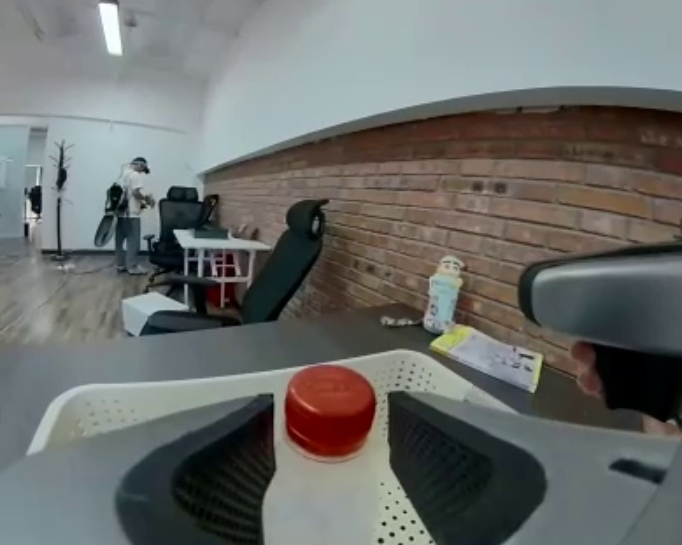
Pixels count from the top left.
[request] Distance to point [318, 277] exceeds distance to point [284, 325] by how much, in meters? Use a full sentence.
[reply] With point [284, 325] set to zero depth, point [318, 277] sits at 0.74 metres.
[request] Need the closer of point [172, 249] and point [197, 237] to the camera. Use a full sentence.
[reply] Of point [172, 249] and point [197, 237], the camera is closer to point [197, 237].
[request] I'm wondering how far point [197, 237] is from point [255, 239]. Measure in meters. Use a full sentence.
[reply] A straight line from point [255, 239] to point [197, 237] would be 0.48 metres long.
[request] what depth is point [309, 151] at
Measure in meters. Use a full sentence.
[reply] Point [309, 151] has a depth from the camera of 1.45 metres.
[request] Tell me how far into the scene point [475, 379] sits, measured from the camera. Measure in meters. Use a full sentence.
[reply] The depth at point [475, 379] is 0.52 metres.
[request] Please report the distance between the lens and point [255, 239]. Measure in meters. Use a full sentence.
[reply] The range from the camera to point [255, 239] is 2.10 metres.
[request] How far is point [475, 379] away from point [318, 277], in meters? Use a full sentence.
[reply] The estimated distance from point [318, 277] to point [475, 379] is 0.99 metres.
